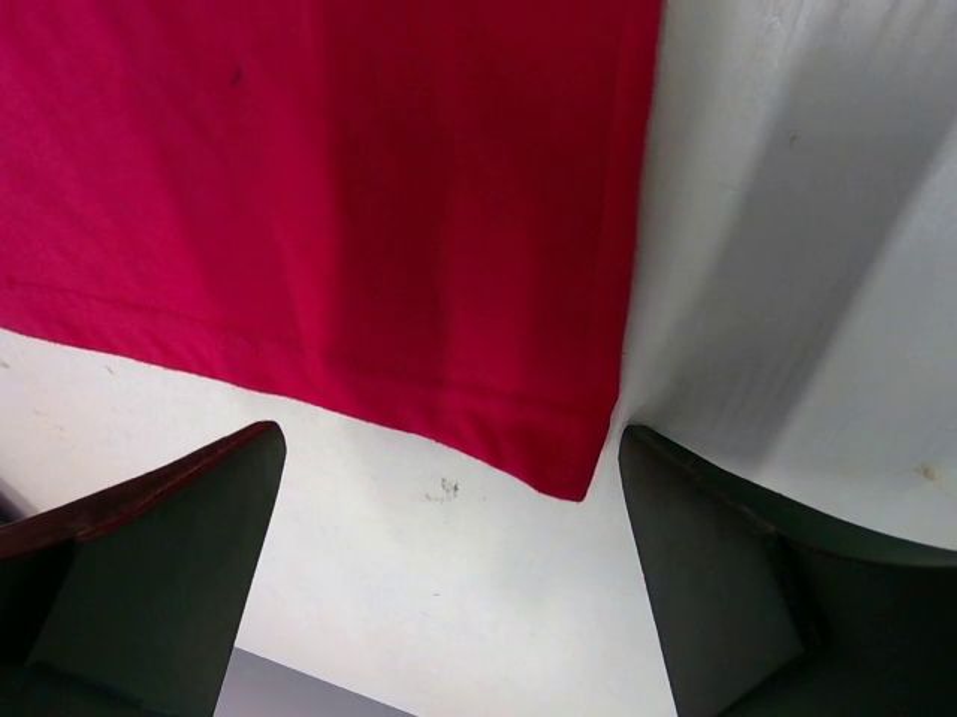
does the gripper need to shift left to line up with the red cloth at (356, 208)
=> Yes.
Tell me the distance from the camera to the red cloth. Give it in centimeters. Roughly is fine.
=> 13 centimetres.
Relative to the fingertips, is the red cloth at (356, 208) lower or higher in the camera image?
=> Higher.
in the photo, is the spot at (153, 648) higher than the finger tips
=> No.
